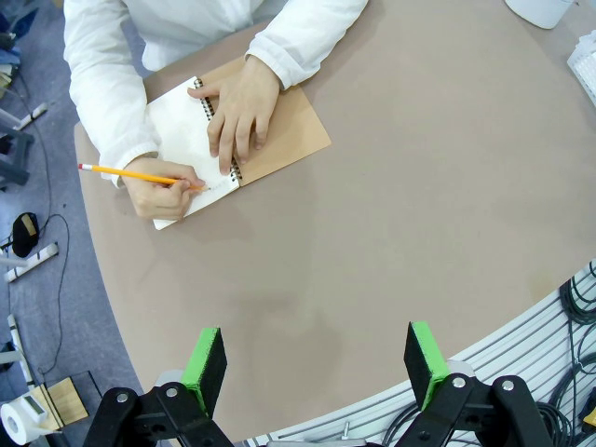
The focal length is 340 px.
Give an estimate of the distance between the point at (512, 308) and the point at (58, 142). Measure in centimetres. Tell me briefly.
Somewhere around 209.7 cm.
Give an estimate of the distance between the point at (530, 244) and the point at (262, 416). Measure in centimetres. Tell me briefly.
Somewhere around 45.0 cm.
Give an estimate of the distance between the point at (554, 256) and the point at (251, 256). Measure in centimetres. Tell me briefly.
Somewhere around 44.5 cm.
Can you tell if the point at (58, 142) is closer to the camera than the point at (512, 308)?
No.
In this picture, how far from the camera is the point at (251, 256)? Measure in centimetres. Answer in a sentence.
That's 44.4 cm.
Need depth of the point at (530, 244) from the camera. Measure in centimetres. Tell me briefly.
Roughly 40.4 cm from the viewpoint.
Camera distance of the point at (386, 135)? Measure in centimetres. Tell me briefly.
Roughly 44.8 cm from the viewpoint.
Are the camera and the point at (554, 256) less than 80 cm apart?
Yes.
